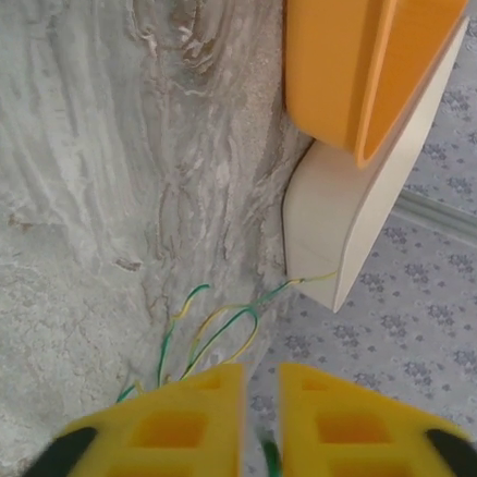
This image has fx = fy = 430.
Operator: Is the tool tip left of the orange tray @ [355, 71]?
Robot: yes
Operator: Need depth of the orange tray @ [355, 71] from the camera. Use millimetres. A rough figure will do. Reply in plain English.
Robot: The orange tray @ [355, 71] sits about 250 mm away.
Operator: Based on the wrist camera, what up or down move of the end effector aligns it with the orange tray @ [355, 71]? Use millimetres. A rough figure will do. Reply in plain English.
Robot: Go 45 mm up.
